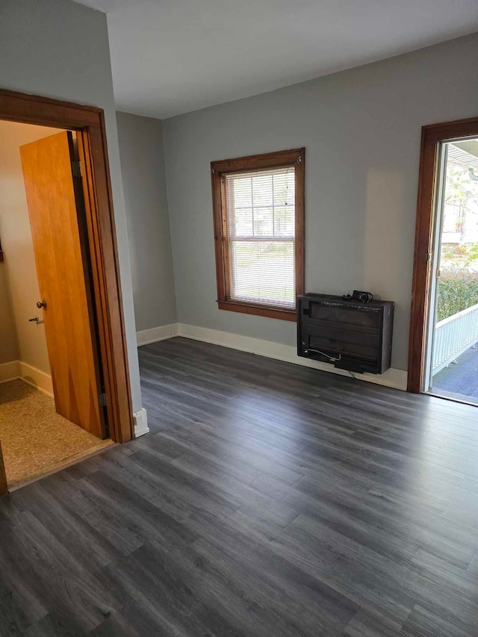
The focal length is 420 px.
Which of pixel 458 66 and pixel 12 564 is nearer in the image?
pixel 12 564

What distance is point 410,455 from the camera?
2.67 metres

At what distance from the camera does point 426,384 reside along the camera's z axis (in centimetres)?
362

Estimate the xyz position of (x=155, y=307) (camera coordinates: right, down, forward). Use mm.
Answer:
(-1060, -143, 5406)

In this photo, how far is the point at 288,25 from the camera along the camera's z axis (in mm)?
2725

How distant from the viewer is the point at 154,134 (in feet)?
16.8

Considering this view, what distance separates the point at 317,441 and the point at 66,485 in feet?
5.23

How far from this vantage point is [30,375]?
4.09 m

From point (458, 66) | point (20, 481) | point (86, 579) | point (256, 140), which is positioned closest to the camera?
point (86, 579)

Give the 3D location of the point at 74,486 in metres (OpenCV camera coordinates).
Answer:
(-0.95, 0.97, 2.46)

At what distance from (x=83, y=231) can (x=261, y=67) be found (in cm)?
204

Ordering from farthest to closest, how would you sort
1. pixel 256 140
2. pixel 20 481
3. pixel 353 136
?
pixel 256 140
pixel 353 136
pixel 20 481

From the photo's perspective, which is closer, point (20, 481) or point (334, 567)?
point (334, 567)

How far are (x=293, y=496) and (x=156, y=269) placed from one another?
3.69 metres

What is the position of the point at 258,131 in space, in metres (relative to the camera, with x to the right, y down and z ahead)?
(0.19, -1.89, 4.27)

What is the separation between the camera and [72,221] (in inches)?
107

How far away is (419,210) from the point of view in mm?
3334

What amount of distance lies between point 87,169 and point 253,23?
1392 mm

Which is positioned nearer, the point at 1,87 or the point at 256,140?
the point at 1,87

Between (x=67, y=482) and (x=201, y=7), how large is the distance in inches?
113

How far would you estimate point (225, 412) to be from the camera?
11.0ft

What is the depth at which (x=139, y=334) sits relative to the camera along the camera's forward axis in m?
5.20

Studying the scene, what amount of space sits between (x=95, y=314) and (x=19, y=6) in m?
1.69
